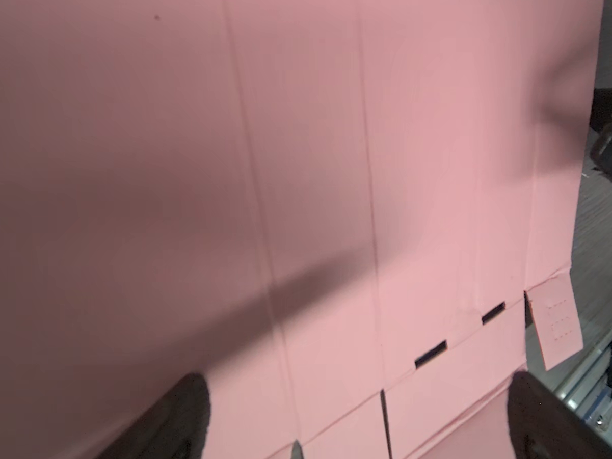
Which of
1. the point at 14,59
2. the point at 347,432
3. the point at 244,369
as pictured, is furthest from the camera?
the point at 347,432

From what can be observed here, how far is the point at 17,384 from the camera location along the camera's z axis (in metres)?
0.088

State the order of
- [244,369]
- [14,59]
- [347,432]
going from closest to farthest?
[14,59] → [244,369] → [347,432]

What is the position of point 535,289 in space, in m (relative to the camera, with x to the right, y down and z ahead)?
(0.130, 0.032, 0.180)

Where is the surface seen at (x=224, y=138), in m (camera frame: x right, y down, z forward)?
(-0.020, -0.023, 0.091)

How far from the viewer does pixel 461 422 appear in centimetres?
17.9

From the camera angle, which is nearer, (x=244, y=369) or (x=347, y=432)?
(x=244, y=369)

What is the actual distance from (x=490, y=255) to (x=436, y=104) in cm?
7.7

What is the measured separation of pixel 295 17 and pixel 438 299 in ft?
0.383

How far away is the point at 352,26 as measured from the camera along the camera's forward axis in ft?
0.318

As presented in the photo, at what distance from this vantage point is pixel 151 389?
0.102 metres

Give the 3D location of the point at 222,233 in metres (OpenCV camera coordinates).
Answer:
(-0.022, 0.001, 0.098)

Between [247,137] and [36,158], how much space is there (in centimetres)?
4.3

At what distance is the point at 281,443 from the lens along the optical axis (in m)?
0.128

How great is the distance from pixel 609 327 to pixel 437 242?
268 millimetres

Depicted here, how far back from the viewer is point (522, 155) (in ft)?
0.479

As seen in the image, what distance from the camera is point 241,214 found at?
99 millimetres

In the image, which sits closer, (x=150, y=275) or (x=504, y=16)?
(x=150, y=275)

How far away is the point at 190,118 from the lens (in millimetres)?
87

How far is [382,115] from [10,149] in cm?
9.2

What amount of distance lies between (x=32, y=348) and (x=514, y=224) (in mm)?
179

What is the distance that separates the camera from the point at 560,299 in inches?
7.53
